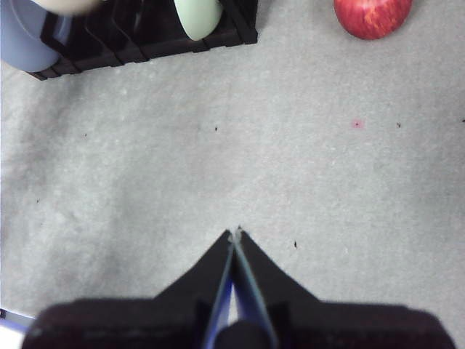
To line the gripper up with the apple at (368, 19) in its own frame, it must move 3.7 inches up.
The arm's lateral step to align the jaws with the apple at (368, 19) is 4.7 inches to the right.
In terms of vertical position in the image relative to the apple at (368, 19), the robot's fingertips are further down.
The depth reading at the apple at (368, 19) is 11.9 inches.
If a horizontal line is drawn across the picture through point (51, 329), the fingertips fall above it.
